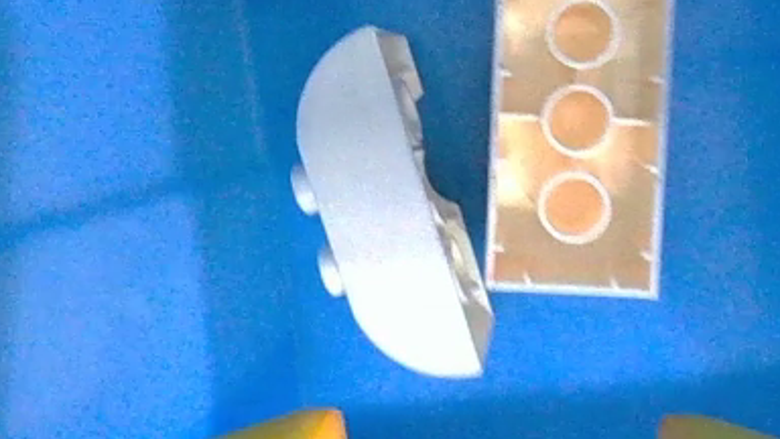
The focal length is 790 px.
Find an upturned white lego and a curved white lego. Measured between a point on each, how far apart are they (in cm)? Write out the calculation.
Upturned white lego: pixel (579, 116), depth ≈ 14.4 cm
Curved white lego: pixel (382, 208), depth ≈ 13.9 cm
Gap in the image plane ≈ 3.9 cm
Depth gap = 14.4 - 13.9 = 0.5 cm
Straight-line distance = sqrt(gap in the image plane^2 + depth gap^2) = sqrt(3.9^2 + 0.5^2) = 3.9 cm
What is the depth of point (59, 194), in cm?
10.8
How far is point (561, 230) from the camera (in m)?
0.15
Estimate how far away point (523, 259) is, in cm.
14.7
